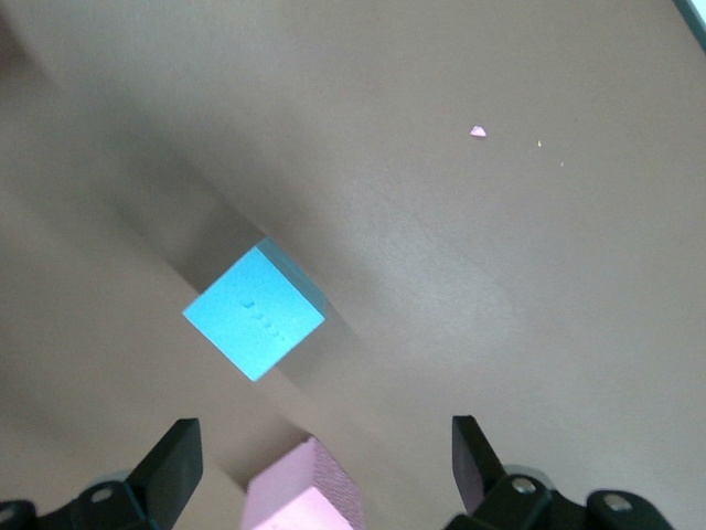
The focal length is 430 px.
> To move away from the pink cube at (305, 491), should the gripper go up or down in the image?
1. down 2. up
2
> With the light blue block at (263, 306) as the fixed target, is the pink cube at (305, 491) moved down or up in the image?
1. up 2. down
1
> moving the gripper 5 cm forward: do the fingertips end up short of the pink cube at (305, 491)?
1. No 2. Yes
2
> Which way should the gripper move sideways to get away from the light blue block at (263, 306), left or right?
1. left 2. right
2
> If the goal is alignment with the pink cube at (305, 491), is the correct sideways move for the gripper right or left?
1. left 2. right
1
